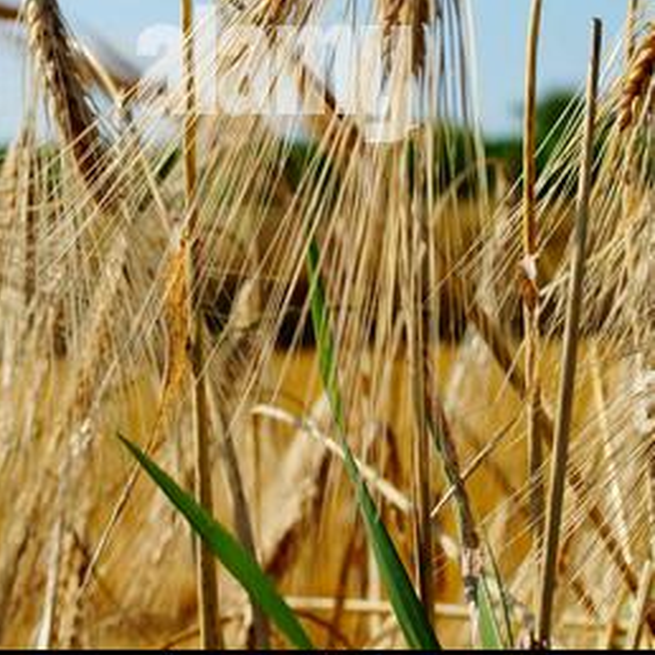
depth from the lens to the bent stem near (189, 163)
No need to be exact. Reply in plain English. The bent stem near (189, 163) sits about 744 mm away.
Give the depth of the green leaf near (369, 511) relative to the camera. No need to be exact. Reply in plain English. Roughly 667 mm from the viewpoint.
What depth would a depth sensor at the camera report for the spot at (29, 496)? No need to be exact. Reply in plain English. Depth: 876 mm.
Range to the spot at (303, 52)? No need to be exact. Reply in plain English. Somewhere near 721 mm.
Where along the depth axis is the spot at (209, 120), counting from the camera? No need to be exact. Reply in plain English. I'd say 740 mm.
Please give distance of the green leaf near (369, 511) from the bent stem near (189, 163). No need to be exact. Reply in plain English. They're about 127 mm apart.
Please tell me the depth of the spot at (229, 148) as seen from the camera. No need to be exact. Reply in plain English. That's 731 mm.
